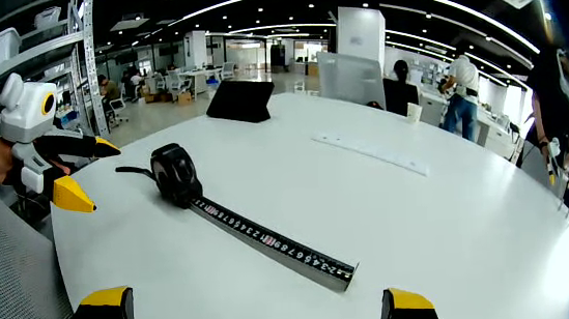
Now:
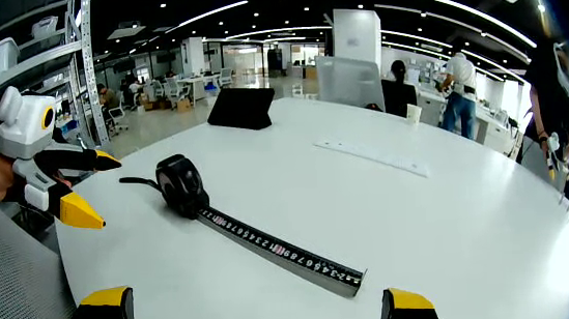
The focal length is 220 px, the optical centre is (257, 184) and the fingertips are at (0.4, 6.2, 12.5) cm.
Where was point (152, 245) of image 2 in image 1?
[146, 234]
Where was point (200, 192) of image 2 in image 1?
[193, 181]
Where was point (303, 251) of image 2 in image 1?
[294, 242]
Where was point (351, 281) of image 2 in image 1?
[342, 275]
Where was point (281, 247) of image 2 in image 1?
[272, 238]
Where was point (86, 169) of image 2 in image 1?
[85, 155]
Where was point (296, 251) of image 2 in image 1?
[287, 242]
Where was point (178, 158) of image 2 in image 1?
[173, 147]
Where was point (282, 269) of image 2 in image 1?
[273, 261]
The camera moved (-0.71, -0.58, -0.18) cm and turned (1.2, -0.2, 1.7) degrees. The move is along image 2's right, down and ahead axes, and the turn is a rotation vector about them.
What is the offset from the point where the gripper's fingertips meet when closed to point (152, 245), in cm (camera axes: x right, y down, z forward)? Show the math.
In image 1: (146, 234)
Lens distortion: too large to triangulate
Depth: about 27.1 cm
Right of the camera: about -14.4 cm
Down from the camera: about 8.5 cm
Offset = (right, down, depth) - fingertips = (-14.4, 8.5, 27.1) - (0.4, 6.2, 12.5) = (-14.8, 2.3, 14.6) cm
Would closing now pinch that exact spot? no
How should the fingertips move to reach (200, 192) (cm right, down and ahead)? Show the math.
In image 1: (193, 181)
Lens distortion: small
With the camera's turn undone = (193, 181) rotated by (-1.2, 0.2, -1.7) degrees = (194, 187)
Disparity in x = 194 - 200 = -6 px, too small to triangulate
Depth: about 31.5 cm
Right of the camera = (x - centre x) * depth / focal length = (200 - 257) * 31.5 / 220 = -8.2 cm
Down from the camera = (y - centre y) * depth / focal length = (192 - 184) * 31.5 / 220 = 1.1 cm
Offset = (right, down, depth) - fingertips = (-8.2, 1.1, 31.5) - (0.4, 6.2, 12.5) = (-8.6, -5.1, 19.0) cm
Would closing now pinch that exact spot? no
